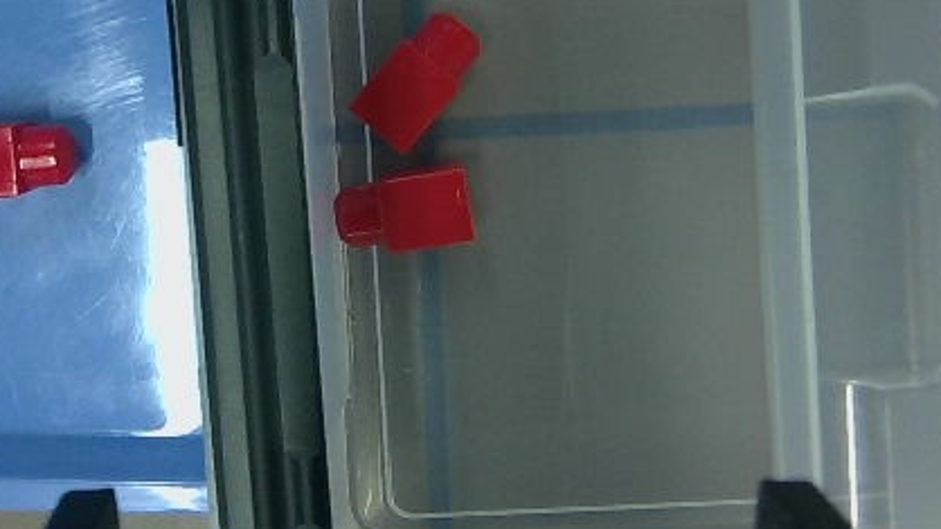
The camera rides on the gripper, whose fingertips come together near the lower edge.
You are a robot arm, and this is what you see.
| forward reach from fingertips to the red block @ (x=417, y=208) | 267 mm |
